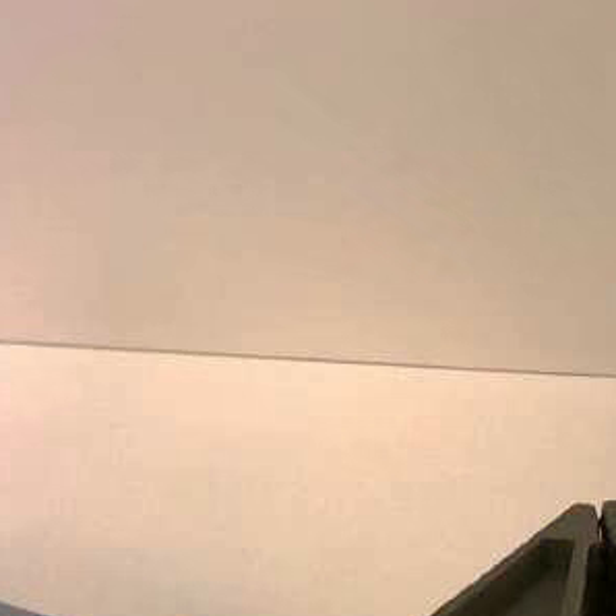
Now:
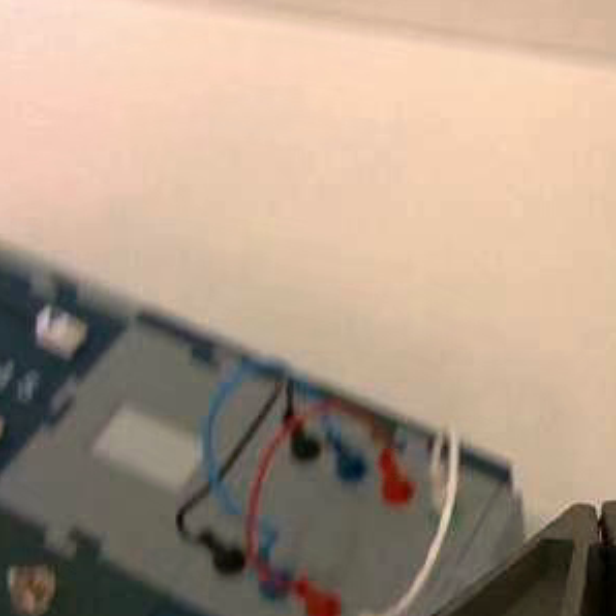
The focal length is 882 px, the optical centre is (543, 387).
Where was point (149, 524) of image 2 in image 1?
out of view
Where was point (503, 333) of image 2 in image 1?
[378, 609]
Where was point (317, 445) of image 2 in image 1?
out of view
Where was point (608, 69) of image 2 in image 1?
[458, 374]
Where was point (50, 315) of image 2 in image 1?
out of view
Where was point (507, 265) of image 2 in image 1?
[379, 548]
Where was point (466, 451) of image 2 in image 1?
out of view
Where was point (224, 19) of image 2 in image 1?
[118, 361]
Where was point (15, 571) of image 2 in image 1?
out of view
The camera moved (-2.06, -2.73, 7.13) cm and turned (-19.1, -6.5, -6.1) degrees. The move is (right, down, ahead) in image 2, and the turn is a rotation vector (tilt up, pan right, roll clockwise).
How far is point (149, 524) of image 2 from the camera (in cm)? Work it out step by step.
Match in image 1: out of view, so can't triangulate
Depth by eye ≈ 36.2 cm
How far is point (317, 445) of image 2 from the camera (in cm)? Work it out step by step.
Match in image 1: out of view, so can't triangulate
Depth by eye ≈ 37.7 cm
